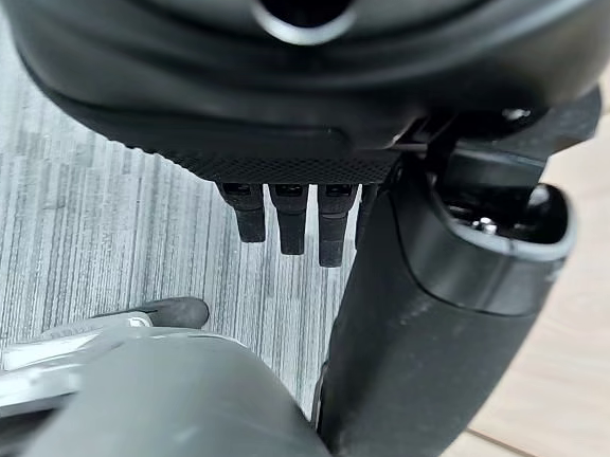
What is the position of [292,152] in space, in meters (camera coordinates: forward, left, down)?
(0.066, 0.002, -0.015)

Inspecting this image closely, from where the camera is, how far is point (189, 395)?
3.68 inches

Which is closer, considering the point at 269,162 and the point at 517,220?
the point at 517,220

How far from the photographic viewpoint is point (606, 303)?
364 millimetres

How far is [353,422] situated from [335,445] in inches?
0.55

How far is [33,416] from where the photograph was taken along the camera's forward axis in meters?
0.109

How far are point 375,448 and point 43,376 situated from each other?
0.134 metres

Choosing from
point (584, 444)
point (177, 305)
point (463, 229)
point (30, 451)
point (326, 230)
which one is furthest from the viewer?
point (177, 305)

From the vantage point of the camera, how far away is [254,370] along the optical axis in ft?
0.375

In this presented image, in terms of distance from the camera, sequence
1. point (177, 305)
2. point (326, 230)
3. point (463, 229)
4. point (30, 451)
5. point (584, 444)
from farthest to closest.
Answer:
point (177, 305)
point (584, 444)
point (326, 230)
point (30, 451)
point (463, 229)

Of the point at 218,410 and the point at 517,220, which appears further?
the point at 218,410

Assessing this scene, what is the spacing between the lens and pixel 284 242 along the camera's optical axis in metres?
0.191

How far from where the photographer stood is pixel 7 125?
53.6cm

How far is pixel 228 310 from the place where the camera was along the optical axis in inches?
24.34

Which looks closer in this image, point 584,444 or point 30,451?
point 30,451

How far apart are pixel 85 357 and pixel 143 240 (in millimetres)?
465

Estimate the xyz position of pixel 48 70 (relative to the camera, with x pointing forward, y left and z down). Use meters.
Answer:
(0.053, 0.039, -0.024)

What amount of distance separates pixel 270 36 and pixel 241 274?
0.617m

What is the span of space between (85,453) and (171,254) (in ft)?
1.815

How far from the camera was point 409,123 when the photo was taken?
5.5 cm

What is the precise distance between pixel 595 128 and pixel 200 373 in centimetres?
11.7

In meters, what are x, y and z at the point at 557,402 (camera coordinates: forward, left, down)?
(0.379, -0.319, 0.220)

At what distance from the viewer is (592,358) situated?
0.363 metres
